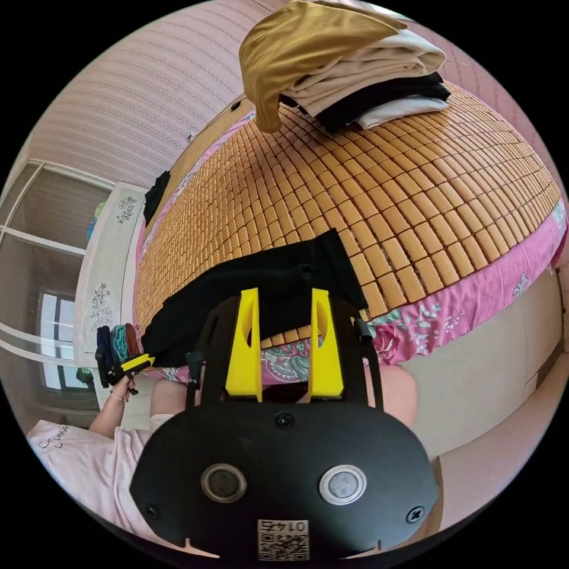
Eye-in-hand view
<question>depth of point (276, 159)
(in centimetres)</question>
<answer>About 28.3 centimetres.</answer>
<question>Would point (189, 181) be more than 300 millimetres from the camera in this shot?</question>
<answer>Yes.</answer>
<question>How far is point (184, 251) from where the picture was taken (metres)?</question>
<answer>About 0.446 metres.</answer>
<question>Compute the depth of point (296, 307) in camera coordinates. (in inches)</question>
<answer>About 7.9 inches.</answer>
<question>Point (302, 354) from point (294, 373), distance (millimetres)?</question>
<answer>About 40 millimetres.</answer>
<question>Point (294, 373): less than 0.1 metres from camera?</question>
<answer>No.</answer>
